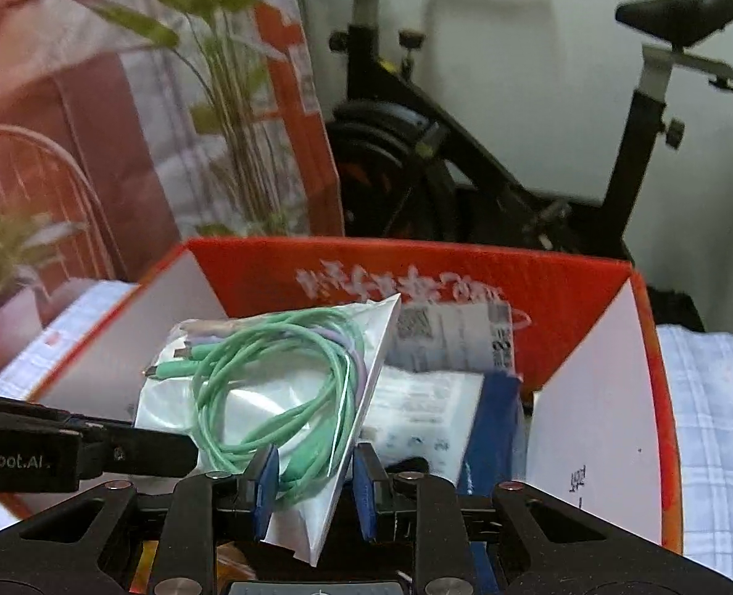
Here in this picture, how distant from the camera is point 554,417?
0.815 ft

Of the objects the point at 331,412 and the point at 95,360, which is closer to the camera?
the point at 331,412

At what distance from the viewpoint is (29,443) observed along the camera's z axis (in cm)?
10.8

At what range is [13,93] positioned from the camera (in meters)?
0.423

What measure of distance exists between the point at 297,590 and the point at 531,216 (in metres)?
0.715

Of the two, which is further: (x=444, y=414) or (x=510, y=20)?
(x=510, y=20)

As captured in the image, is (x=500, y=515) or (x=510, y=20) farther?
(x=510, y=20)

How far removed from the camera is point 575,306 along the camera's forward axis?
0.249m

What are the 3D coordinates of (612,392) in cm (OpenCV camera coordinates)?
(12.0, 4.2, 19.6)

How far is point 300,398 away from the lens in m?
0.154

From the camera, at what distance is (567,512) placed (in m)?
0.073

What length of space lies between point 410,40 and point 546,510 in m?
0.933

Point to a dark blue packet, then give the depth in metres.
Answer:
(491,428), 0.245 metres

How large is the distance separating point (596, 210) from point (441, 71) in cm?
55.7

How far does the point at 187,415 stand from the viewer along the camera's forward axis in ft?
0.533

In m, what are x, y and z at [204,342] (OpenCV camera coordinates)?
(-0.067, 0.018, 0.182)

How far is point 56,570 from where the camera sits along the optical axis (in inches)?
1.81

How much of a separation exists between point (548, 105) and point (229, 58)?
0.730m
